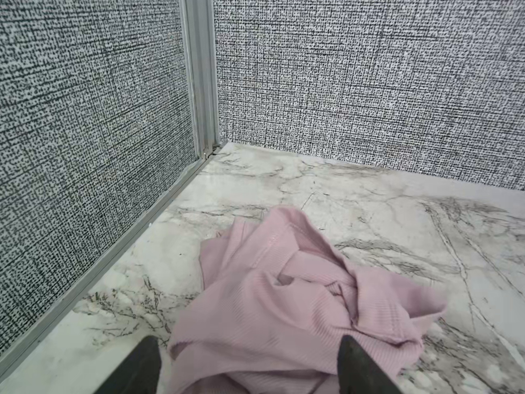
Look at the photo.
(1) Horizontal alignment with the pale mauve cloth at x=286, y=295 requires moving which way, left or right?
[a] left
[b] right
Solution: b
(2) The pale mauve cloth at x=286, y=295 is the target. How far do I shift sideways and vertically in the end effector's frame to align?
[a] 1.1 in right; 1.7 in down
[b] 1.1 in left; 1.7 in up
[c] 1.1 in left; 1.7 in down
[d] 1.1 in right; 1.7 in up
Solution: a
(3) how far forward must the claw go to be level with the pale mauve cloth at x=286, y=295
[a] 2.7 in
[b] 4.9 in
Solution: a
